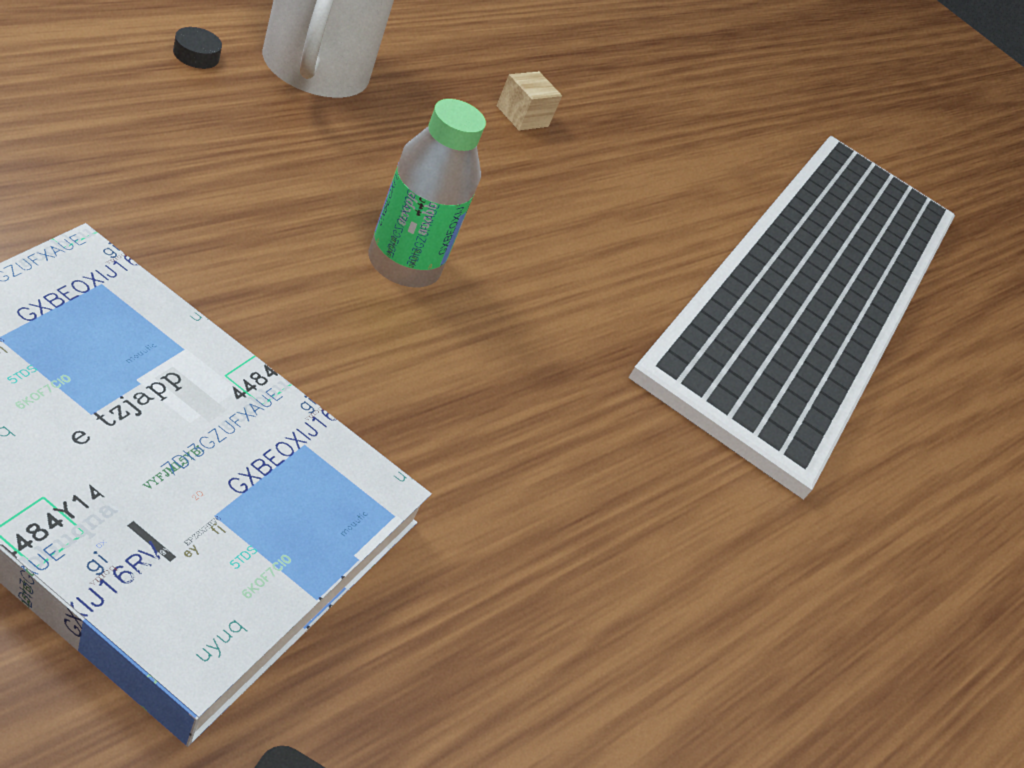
Less than 21 inches from the camera: is that where the keyboard at (799, 315) is? True or false? Answer: false
The block at (528, 100) from the keyboard at (799, 315), distance? Answer: about 10.1 inches
I'm trying to figure out if the block at (528, 100) or point (272, 510) is closer to the camera. Which? Answer: point (272, 510)
What distance separates the cap at (197, 47) from the camera? Answer: about 30.0 inches
How far is the bottle at (429, 197) from where the picture was taken? Answer: about 25.3 inches
